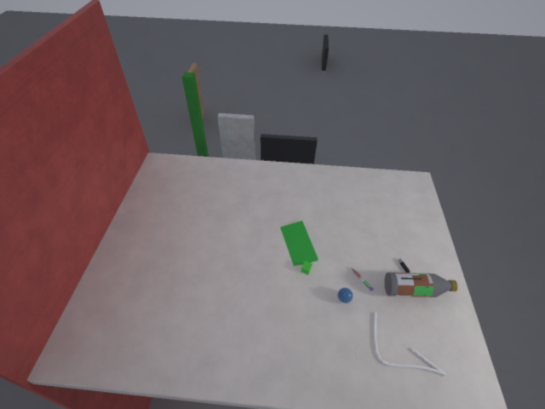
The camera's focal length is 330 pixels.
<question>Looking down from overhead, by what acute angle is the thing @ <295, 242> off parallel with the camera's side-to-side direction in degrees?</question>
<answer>Approx. 75°</answer>
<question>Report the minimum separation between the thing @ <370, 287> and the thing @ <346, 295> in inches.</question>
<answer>Approx. 2.2 in</answer>
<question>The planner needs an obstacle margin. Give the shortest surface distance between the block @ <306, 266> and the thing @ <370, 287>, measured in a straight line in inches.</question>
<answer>Approx. 4.2 in</answer>
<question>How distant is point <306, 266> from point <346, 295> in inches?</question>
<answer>Approx. 5.3 in</answer>
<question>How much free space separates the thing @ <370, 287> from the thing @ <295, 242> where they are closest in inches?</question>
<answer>Approx. 3.6 in</answer>
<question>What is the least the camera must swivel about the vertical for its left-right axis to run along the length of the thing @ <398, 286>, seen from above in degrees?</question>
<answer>Approx. 1°</answer>
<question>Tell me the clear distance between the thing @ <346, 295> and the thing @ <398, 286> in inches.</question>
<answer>Approx. 3.7 in</answer>
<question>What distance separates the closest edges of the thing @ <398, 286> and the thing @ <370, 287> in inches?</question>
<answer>Approx. 1.3 in</answer>
